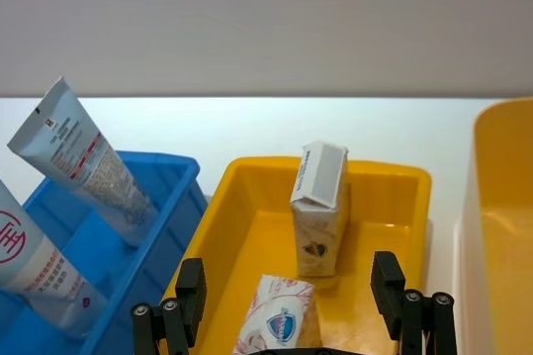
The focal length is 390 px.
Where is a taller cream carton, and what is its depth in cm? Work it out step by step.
Position in the image: (317, 209)
Edges: (291, 207), (340, 211)
Size in pixels = √((340 - 291)² + (211 - 207)²) = 49 px
True size ≈ 3.5 cm
Depth = focal length × true size / size in pixels = 390 × 3.5 / 49 = 27.9 cm
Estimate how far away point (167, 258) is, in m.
0.36
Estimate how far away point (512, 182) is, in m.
0.33
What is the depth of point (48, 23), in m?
0.56
